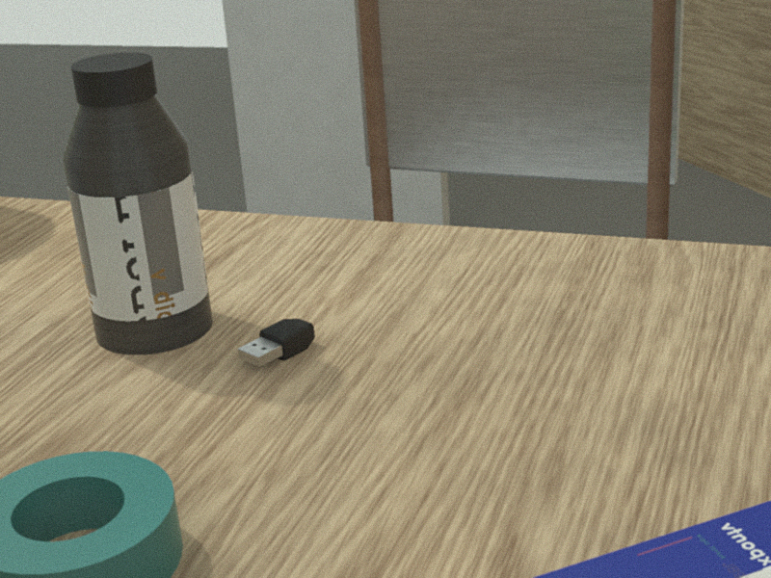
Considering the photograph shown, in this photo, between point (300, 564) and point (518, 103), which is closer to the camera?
point (300, 564)

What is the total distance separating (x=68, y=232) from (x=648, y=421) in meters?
0.324

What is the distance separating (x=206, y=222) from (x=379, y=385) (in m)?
0.199

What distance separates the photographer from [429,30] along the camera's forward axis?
1.540 m

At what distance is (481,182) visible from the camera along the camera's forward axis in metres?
3.304

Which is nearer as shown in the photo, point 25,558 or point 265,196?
point 25,558

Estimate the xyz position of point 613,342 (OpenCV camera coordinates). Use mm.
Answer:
(86, 20, 453)

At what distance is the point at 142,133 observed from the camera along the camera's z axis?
440 mm

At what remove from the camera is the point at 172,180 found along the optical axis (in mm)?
449

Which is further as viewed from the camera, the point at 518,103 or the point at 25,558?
the point at 518,103

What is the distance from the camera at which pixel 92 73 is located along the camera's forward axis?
432 millimetres

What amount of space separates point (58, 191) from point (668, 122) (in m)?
2.388

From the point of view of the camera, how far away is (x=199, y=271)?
1.549 ft

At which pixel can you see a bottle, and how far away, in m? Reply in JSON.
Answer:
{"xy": [135, 210], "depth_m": 0.444}

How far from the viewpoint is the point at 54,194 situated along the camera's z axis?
345.0cm

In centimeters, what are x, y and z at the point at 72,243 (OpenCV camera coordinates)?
(-15.3, -2.2, 58.4)

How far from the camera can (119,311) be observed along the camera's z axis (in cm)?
46.2
